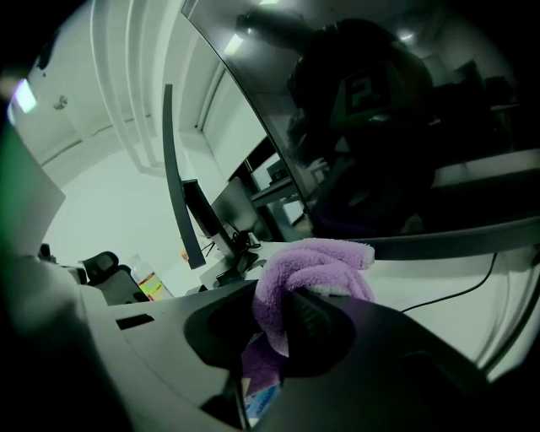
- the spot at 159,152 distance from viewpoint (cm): 130.2
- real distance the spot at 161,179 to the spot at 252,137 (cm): 162.7
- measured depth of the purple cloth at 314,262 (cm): 8.9
